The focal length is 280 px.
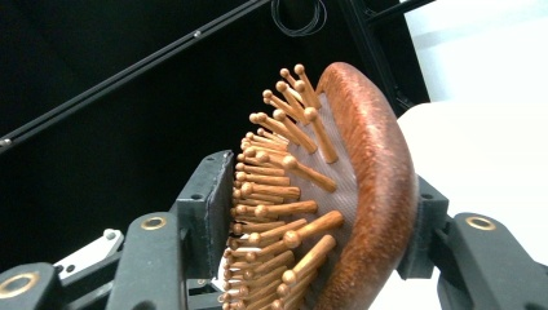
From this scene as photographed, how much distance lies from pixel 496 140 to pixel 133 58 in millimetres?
1120

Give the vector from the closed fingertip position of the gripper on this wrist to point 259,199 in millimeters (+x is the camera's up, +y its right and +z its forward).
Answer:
(-10, -14, -9)

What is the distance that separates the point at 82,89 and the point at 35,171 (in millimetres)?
331

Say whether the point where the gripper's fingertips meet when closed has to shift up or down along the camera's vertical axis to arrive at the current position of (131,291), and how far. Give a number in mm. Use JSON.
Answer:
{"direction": "down", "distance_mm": 20}

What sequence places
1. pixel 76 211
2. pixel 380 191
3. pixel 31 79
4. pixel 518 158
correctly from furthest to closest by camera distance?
pixel 76 211, pixel 31 79, pixel 518 158, pixel 380 191

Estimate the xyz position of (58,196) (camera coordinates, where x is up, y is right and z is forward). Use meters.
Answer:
(-0.156, -0.792, 1.029)

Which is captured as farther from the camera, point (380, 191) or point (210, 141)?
point (210, 141)

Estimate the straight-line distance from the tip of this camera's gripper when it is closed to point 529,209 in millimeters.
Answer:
260

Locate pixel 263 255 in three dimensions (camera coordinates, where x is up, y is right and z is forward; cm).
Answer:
(-3.1, -0.3, 8.7)

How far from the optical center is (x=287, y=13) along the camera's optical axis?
4.359ft

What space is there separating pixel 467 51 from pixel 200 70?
122.8 cm

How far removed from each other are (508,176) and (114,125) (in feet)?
3.736

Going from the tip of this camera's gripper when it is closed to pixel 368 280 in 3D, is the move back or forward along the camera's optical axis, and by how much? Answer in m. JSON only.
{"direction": "back", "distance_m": 0.048}

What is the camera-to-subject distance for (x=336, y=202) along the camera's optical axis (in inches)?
3.31

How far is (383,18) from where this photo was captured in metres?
1.242

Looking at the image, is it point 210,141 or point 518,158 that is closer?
point 518,158

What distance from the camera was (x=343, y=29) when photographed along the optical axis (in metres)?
1.369

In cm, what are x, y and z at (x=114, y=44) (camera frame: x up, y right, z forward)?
(40.3, -58.0, 101.9)

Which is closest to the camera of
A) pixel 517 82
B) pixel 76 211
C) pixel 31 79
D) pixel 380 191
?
pixel 380 191

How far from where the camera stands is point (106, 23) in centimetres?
100.2

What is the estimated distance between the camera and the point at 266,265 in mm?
88

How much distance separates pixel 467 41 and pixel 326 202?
1.581 meters

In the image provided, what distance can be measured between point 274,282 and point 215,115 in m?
1.171

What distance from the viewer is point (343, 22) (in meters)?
1.357

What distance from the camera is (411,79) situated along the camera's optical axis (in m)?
1.361

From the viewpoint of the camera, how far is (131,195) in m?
1.118
